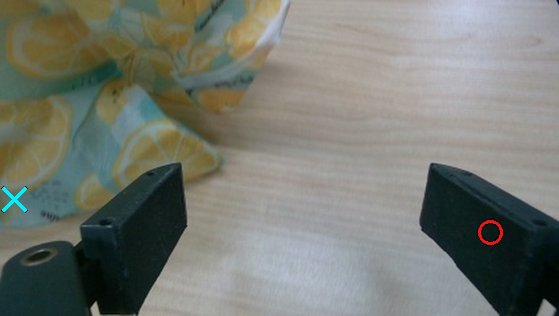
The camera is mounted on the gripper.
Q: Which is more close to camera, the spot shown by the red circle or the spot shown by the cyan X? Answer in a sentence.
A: The spot shown by the red circle is nearer.
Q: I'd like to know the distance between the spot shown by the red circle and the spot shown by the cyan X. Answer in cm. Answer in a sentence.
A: It's about 19.5 centimeters.
